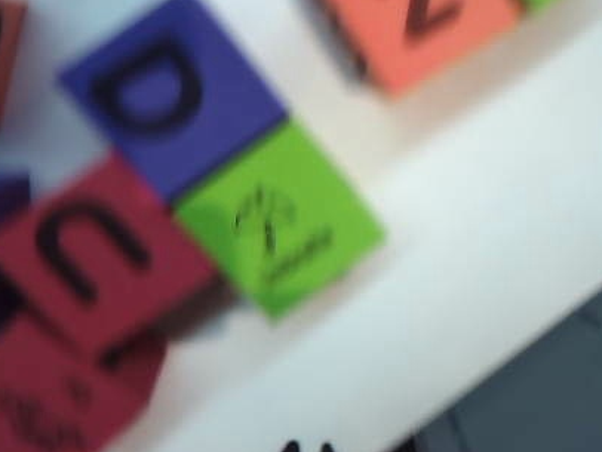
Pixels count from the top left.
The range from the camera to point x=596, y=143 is 10.5 inches.
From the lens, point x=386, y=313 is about 11.0 inches away.
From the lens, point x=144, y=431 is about 11.3 inches away.
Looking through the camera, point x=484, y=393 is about 30.1 inches away.
